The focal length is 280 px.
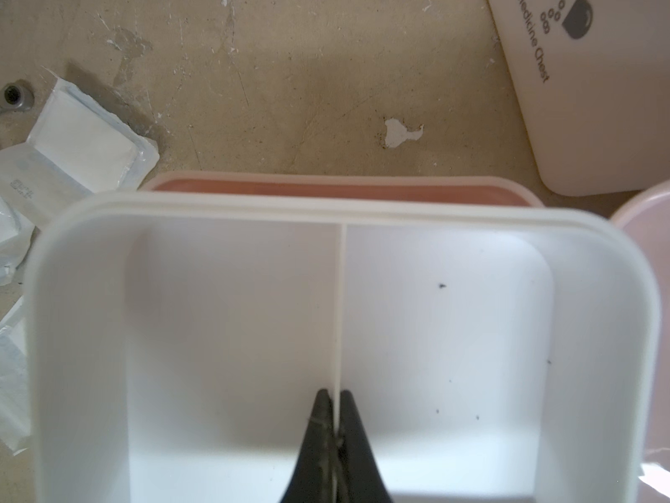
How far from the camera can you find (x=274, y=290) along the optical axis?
0.321 feet

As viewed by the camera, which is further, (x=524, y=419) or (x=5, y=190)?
(x=5, y=190)

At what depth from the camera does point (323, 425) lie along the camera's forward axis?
0.077 m

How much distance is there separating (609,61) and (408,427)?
0.612ft

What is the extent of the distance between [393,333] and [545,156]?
19.1cm

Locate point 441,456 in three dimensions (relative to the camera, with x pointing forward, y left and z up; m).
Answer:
(0.102, -0.038, -0.069)

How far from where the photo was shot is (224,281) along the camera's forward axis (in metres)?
0.097

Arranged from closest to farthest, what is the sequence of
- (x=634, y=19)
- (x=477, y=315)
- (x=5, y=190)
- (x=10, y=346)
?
1. (x=477, y=315)
2. (x=634, y=19)
3. (x=5, y=190)
4. (x=10, y=346)

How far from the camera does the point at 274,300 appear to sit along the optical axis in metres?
0.098

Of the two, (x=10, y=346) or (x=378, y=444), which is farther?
(x=10, y=346)

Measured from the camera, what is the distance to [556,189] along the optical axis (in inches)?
8.26

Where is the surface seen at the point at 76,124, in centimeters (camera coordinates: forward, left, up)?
(22.1, 20.6, 9.5)

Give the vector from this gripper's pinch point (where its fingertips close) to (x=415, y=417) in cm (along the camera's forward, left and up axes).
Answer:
(0.5, -2.9, -0.6)

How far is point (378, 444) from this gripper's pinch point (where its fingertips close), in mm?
23

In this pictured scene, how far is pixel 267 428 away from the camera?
0.334ft

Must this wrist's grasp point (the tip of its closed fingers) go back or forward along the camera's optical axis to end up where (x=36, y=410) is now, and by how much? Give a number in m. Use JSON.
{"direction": "back", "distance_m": 0.023}

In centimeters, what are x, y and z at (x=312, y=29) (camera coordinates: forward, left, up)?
(21.6, 1.7, 16.1)

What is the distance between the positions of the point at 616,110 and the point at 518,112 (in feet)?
0.258

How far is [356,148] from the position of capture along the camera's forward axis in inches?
8.72

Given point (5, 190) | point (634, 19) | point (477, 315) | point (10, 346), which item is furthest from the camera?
point (10, 346)

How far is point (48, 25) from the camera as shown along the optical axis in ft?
0.734

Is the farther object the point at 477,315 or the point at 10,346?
the point at 10,346

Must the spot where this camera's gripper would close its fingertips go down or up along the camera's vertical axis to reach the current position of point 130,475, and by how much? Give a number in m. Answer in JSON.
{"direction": "down", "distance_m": 0.027}

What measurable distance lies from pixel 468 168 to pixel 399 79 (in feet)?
0.275

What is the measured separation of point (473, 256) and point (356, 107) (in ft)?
0.545

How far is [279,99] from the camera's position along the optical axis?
221 mm

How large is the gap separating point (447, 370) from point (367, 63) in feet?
0.694
